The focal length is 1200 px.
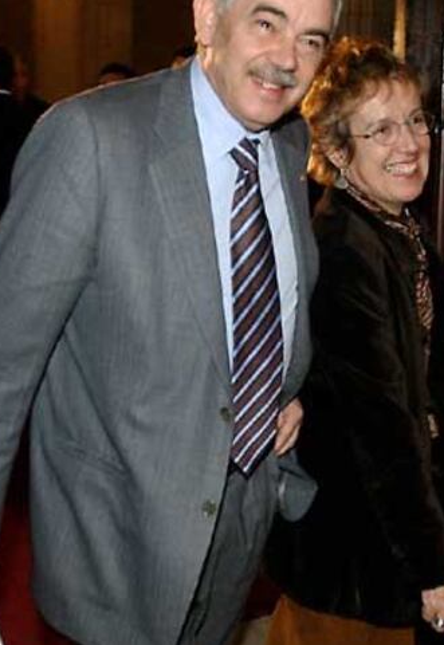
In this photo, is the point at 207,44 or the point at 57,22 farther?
the point at 57,22

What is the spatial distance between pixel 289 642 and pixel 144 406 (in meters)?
1.08

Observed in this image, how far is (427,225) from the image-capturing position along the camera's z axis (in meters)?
3.03

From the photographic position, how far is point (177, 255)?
2.15 m

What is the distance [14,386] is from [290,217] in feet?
2.31

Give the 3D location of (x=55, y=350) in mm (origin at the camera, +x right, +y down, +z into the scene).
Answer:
(-323, 55, 2330)

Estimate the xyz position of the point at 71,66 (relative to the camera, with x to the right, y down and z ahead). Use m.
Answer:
(-1.41, -2.40, 11.23)

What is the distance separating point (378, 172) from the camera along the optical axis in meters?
2.73

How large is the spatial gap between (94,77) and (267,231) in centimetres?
878

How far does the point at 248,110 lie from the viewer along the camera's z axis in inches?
88.0

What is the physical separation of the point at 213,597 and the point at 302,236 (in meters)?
0.78

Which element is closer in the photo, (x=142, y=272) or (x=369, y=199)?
(x=142, y=272)

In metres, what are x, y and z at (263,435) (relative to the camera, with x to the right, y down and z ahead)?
(0.08, 0.23, 2.40)

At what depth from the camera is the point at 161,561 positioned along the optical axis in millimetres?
2221

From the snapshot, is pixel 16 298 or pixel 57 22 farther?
pixel 57 22

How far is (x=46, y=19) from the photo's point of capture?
38.6 ft

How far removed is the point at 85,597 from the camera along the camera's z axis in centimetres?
233

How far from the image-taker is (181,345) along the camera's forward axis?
7.11ft

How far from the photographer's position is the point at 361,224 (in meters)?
2.65

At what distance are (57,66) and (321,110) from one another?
363 inches

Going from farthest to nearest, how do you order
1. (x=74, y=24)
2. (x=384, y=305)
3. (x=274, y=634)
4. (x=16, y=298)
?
(x=74, y=24) > (x=274, y=634) > (x=384, y=305) > (x=16, y=298)

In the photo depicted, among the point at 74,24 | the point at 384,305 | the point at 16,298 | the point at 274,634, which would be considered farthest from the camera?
the point at 74,24

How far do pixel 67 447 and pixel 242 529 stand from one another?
1.39 ft
